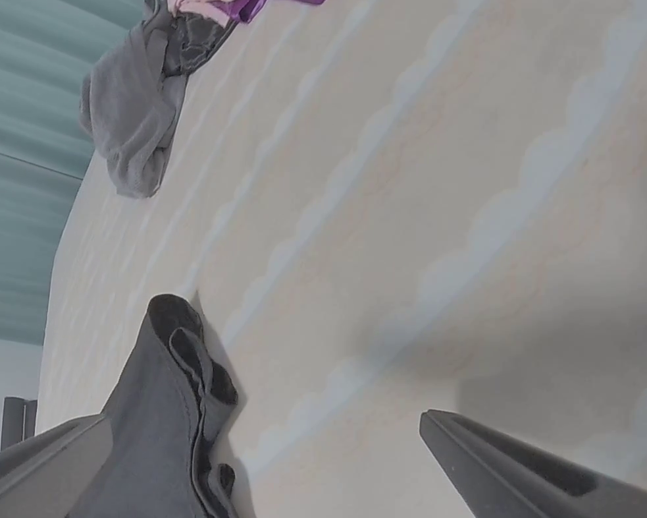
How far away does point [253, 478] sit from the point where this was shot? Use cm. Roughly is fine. Approximately 16 cm.
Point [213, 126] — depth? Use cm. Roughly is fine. Close to 30 cm.
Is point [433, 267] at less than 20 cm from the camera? Yes
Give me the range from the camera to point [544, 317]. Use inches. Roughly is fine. It's roughly 4 in from the lens.
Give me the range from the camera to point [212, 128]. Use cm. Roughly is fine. Its depth is about 30 cm.
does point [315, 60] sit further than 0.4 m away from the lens No
